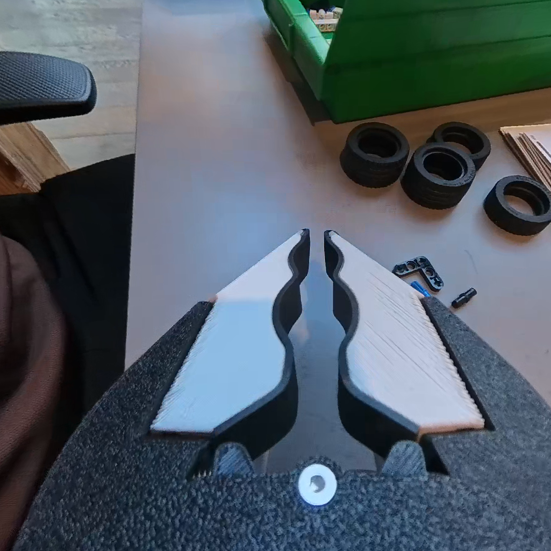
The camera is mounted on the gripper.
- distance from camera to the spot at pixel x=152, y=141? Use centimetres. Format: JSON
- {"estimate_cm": 25.5}
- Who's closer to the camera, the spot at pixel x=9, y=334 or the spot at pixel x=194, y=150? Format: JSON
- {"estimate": "spot at pixel x=9, y=334"}
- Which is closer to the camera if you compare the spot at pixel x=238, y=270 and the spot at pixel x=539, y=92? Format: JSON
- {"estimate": "spot at pixel x=238, y=270"}
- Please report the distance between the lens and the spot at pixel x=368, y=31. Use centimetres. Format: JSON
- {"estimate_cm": 19.7}
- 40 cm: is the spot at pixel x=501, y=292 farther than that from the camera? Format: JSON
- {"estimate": false}
